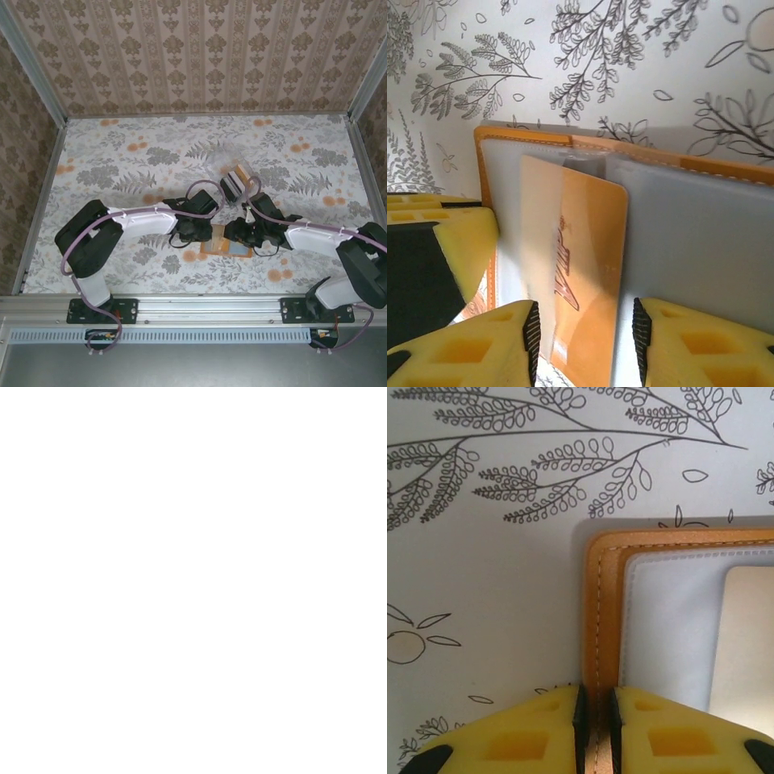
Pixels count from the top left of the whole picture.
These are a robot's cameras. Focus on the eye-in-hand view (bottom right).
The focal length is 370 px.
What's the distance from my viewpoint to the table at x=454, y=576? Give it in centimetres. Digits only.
7.9
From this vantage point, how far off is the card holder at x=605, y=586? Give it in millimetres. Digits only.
85
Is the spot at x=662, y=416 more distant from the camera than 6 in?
No
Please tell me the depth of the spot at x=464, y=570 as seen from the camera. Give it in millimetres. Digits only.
79
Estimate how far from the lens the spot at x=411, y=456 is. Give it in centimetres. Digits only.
7.1
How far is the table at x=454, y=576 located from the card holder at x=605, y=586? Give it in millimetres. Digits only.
33
